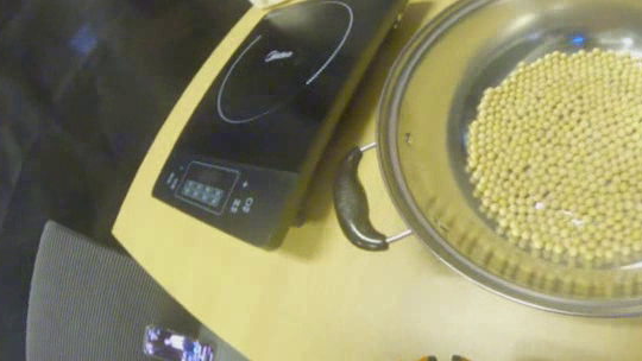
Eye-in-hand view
depth to the black induction cooktop @ column 279, row 105 (centimeters) ... 38
depth to the point at column 364, row 95 (centimeters) ... 38
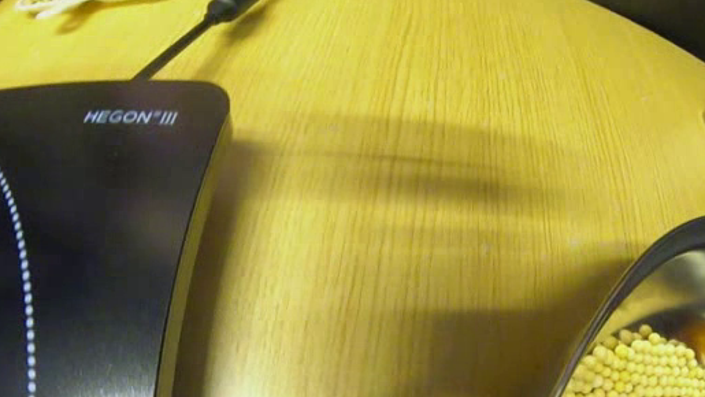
depth to the point at column 91, row 123 (centimeters) ... 13
depth to the point at column 386, row 78 (centimeters) ... 23
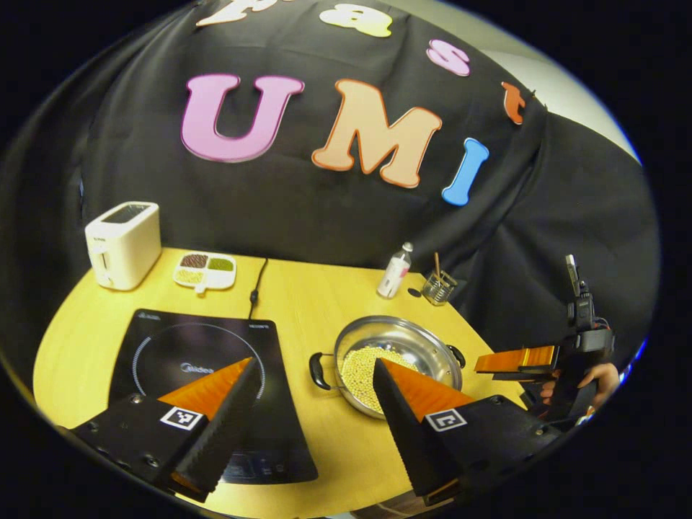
depth to the pot @ column 398, row 343 (centimeters) ... 47
depth to the point at column 470, row 223 (centimeters) ... 82
